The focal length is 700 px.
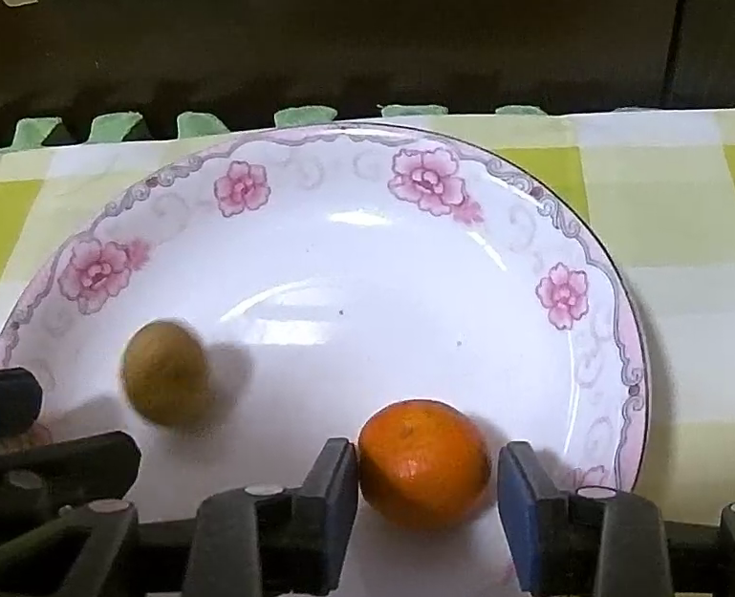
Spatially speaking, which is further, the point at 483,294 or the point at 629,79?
the point at 629,79

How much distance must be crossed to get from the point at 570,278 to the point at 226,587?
14.2 centimetres

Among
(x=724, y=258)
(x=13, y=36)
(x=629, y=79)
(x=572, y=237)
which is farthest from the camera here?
(x=13, y=36)

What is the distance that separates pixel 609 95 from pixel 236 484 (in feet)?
0.66

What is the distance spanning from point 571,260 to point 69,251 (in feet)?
0.51

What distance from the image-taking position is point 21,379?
0.563 feet

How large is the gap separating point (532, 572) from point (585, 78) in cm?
21.6

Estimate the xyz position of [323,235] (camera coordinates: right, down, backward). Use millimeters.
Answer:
(-14, -20, -232)

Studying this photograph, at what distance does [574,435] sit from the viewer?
6.65 inches

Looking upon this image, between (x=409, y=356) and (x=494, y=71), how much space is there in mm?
128

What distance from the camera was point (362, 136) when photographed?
0.750 feet

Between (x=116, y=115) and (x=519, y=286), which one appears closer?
(x=519, y=286)

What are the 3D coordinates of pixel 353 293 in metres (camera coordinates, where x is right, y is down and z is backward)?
(-0.004, -0.001, -0.221)

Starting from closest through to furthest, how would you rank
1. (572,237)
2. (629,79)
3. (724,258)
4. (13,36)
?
(572,237), (724,258), (629,79), (13,36)

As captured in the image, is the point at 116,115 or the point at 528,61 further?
the point at 116,115

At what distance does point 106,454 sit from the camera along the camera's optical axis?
0.16 metres

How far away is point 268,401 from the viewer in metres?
0.20

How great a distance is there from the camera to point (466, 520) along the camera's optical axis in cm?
16.9

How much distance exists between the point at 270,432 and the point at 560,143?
0.15 metres

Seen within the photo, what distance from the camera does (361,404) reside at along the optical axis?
199 millimetres

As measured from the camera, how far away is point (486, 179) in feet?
0.69

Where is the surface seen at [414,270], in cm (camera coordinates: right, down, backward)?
(1.4, -0.9, -22.0)

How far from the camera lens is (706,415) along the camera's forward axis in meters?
0.18
